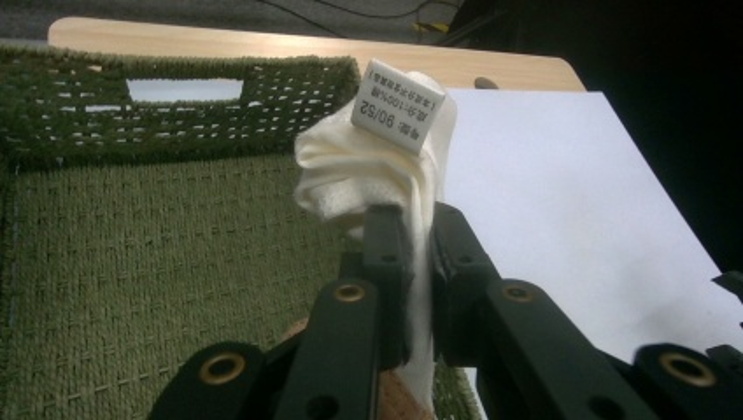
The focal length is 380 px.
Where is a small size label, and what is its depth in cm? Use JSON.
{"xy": [396, 107], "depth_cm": 10.1}
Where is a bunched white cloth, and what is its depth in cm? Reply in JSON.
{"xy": [386, 165], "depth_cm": 10.5}
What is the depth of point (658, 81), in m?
1.03
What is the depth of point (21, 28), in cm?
108.4
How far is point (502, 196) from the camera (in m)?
0.48
